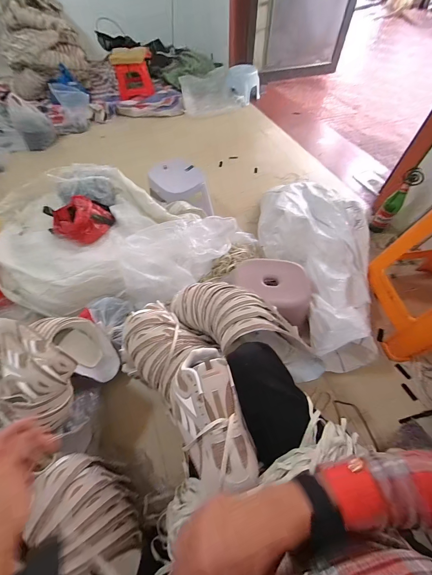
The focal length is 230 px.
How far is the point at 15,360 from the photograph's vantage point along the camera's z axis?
0.576 m

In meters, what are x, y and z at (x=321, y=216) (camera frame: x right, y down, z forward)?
(0.450, -0.303, 1.005)

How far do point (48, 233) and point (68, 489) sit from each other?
900 millimetres

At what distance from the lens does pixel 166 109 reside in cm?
205.2

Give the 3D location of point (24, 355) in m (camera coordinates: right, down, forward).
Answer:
(-0.476, 0.171, 0.580)

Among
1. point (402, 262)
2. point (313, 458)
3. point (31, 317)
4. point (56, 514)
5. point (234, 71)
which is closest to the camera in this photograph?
point (313, 458)

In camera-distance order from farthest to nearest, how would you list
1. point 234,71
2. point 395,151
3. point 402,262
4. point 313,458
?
point 234,71 → point 395,151 → point 402,262 → point 313,458

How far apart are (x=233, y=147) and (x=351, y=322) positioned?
5.523 feet

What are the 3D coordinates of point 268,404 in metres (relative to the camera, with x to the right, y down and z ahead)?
(0.114, 0.253, 0.510)

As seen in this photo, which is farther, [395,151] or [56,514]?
[395,151]

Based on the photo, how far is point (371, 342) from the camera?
80.7 centimetres

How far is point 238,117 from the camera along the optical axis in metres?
1.858

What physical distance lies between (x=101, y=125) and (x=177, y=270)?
1961 mm

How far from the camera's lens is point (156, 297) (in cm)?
82.3

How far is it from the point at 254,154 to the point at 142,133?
97.3 centimetres

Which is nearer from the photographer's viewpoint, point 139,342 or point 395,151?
point 139,342

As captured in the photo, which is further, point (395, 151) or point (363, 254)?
point (395, 151)

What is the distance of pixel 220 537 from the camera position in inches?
9.68

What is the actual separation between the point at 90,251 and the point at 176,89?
2031 mm

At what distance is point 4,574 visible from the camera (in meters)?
0.251

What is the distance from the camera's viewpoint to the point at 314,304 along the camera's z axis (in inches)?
33.24

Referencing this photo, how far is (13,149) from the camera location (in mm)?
1795

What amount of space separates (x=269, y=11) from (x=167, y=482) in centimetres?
310.9
